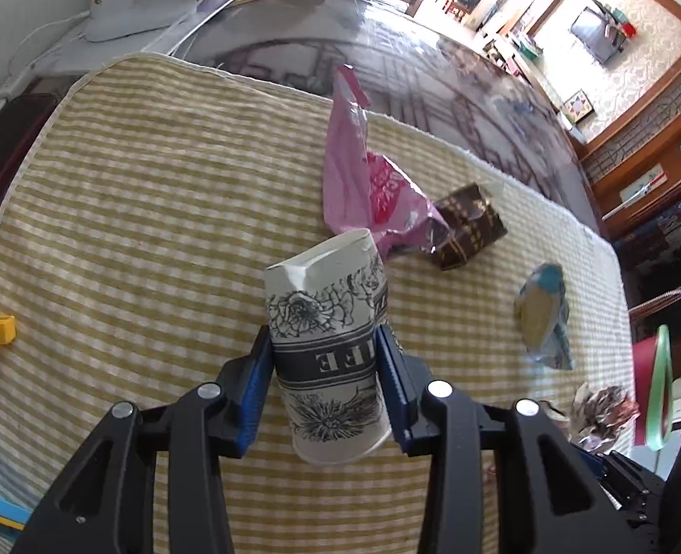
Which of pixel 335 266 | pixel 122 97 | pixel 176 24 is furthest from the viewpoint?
pixel 176 24

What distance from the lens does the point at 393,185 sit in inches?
6.39

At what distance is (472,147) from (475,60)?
1.056 feet

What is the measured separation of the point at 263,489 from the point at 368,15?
0.571 metres

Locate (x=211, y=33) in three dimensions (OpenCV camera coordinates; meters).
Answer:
(-0.133, -0.254, 0.217)

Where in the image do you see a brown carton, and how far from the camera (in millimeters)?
[468,232], 186 millimeters

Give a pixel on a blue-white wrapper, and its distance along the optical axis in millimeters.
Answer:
(543,312), 186 millimeters

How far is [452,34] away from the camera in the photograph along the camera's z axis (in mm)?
2491

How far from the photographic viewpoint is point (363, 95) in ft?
0.559

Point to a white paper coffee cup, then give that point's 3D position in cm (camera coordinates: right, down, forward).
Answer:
(328,342), at (-0.4, 2.3, 10.3)

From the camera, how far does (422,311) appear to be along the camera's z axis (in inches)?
7.28

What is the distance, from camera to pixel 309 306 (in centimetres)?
10.3

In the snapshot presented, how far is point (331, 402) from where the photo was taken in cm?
10.1

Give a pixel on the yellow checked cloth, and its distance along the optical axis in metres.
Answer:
(133, 205), 0.142 metres

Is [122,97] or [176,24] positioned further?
[176,24]

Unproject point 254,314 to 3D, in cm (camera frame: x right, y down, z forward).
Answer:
(-4.4, 2.0, 15.0)

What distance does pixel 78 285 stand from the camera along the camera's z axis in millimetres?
117

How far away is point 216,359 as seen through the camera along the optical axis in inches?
5.35

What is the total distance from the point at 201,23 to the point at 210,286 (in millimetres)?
285

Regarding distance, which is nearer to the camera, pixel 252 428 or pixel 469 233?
pixel 252 428

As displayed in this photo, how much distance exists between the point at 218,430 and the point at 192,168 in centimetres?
15.7

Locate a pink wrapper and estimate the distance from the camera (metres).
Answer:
(362, 180), 0.170 metres
